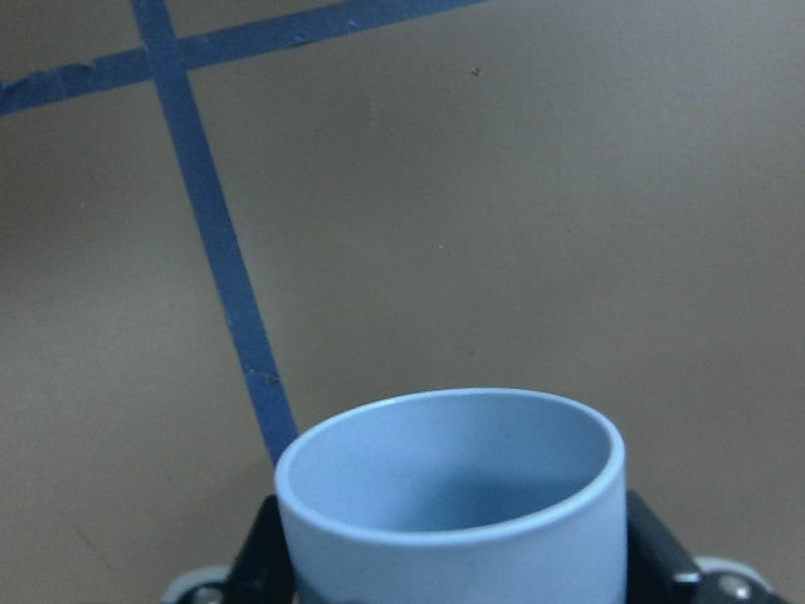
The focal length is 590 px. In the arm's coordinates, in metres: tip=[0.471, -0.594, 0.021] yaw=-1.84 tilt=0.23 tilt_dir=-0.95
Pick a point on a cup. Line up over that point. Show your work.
Cup: pixel (471, 496)
Spot straight below the gripper: (448, 512)
Gap right in the picture ≈ 0.009 m
Gap up in the picture ≈ 0.002 m
Picture right, in the arm's axes = (cos(yaw), sin(yaw)) = (cos(-1.84), sin(-1.84)) = (-0.266, -0.964)
Picture up, in the arm's axes = (-sin(yaw), cos(yaw)) = (0.964, -0.266)
Move = gap right × picture right + gap up × picture up = 0.009 × (-0.266, -0.964) + 0.002 × (0.964, -0.266) = (0.000, -0.009) m
Target = tip + move = (0.471, -0.594) + (0.000, -0.009) = (0.471, -0.603) m
Length of the move = √(0.000² + (-0.009)²) = 0.009 m
Lined up already (within 0.02 m)? 0.009 < 0.02, so yes
